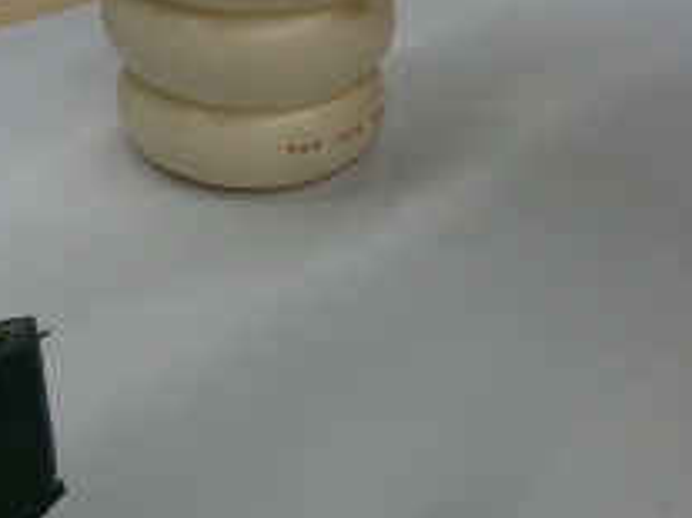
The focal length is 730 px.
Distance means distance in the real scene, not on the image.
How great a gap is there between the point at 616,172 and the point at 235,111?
0.154m

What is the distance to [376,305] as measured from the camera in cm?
22.8

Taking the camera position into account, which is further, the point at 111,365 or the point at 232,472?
the point at 111,365

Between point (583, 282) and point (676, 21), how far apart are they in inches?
9.53

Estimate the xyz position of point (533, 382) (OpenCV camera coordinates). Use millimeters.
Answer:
(54, 36, 207)

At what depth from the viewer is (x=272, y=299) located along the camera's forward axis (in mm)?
228

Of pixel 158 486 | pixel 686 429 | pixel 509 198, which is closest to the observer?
pixel 158 486

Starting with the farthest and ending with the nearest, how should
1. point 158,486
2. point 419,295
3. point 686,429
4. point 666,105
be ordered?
point 666,105
point 419,295
point 686,429
point 158,486

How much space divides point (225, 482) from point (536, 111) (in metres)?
0.224

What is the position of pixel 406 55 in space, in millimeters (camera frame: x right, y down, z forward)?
(30, -100, 362)

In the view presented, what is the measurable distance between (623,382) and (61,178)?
0.207 metres

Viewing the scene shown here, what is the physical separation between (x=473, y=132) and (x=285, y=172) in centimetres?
9.5

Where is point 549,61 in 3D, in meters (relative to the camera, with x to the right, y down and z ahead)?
(0.101, -0.098, 0.365)

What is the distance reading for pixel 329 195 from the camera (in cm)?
27.1

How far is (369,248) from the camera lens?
0.818ft

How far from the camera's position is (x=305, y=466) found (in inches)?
7.18

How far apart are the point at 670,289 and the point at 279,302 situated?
0.130m

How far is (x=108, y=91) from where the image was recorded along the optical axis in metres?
0.322

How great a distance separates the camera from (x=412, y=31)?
382 mm

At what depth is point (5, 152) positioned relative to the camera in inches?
11.10

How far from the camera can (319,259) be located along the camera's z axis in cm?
24.4

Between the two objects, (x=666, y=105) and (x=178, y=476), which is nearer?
(x=178, y=476)

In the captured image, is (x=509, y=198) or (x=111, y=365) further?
(x=509, y=198)
